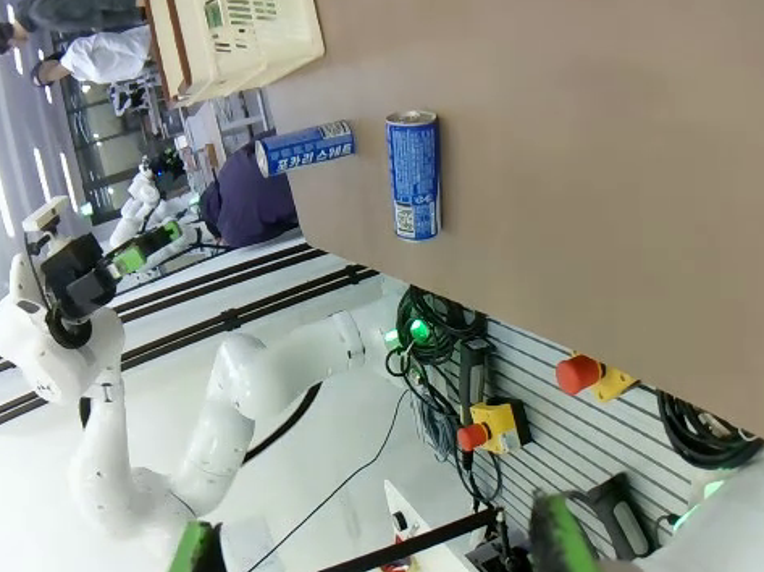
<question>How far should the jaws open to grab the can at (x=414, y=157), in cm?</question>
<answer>4.9 centimetres or so.</answer>
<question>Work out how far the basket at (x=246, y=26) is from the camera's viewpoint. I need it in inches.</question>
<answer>27.3 inches or so.</answer>
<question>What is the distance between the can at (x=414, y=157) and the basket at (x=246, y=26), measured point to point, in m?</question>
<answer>Estimated: 0.359 metres.</answer>
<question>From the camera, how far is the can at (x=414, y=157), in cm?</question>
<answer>Its depth is about 56.5 centimetres.</answer>
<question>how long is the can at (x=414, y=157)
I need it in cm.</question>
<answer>Around 14.1 centimetres, longest side.</answer>
